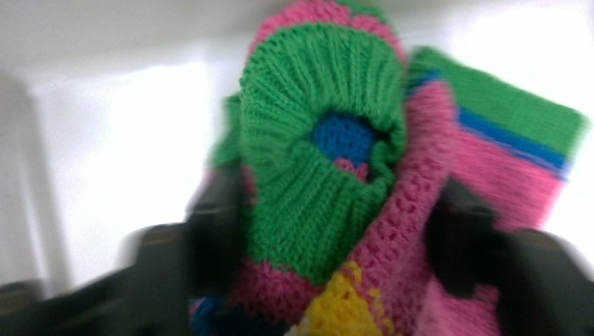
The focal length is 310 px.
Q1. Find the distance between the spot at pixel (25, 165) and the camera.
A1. 10.2 centimetres

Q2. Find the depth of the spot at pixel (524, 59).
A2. 11.6 centimetres

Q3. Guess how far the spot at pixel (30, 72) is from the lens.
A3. 9.6 centimetres

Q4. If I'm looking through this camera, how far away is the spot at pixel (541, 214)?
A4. 9.5 centimetres

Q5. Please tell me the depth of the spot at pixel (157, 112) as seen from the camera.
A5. 10.5 centimetres

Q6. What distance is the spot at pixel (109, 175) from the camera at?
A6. 10.5 centimetres

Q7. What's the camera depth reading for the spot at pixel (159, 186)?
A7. 10.6 centimetres

